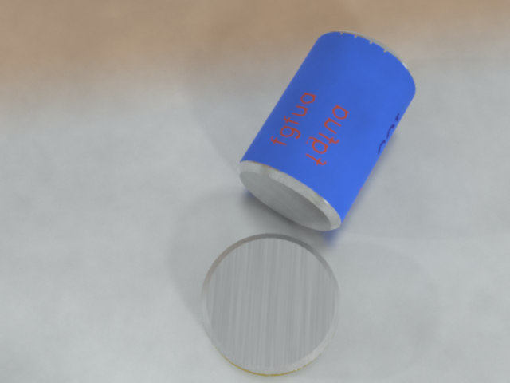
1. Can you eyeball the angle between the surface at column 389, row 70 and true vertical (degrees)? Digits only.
62
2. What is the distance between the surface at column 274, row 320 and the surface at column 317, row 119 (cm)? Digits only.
12
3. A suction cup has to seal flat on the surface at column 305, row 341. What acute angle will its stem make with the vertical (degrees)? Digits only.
0
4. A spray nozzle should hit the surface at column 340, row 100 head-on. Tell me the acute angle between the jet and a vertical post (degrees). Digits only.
2
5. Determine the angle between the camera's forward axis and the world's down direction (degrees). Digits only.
17
